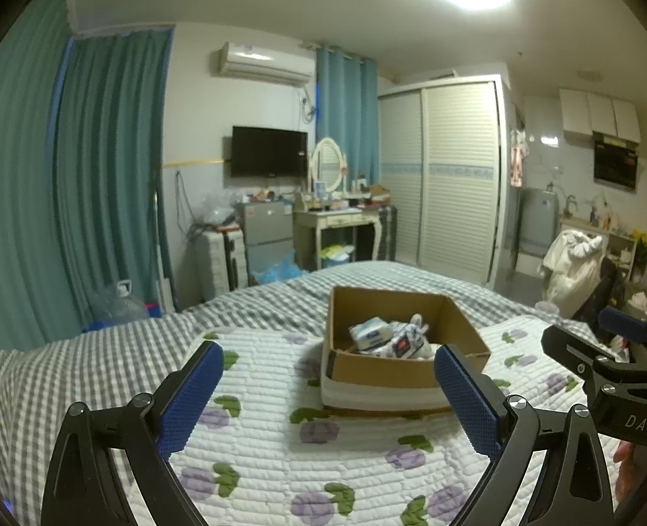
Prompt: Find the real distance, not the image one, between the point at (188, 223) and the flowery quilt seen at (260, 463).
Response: 1.96 m

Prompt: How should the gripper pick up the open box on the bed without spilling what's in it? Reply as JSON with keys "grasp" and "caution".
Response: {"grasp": "grip opposite side walls evenly, or pinch one wall firmly if the jaws can't span it", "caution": "keep it level, lift slowly and don't crush the sides"}

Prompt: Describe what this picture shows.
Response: A bedroom seen from above a bed, with a box of small packets on a quilted cover, gripper jaws in the foreground, and a dressing table, TV, wardrobe and curtains behind.

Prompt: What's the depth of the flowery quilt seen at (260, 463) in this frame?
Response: 0.23 m

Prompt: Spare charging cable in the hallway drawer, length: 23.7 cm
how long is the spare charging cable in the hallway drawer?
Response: 23.7 cm

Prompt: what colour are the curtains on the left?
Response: The curtains are teal.

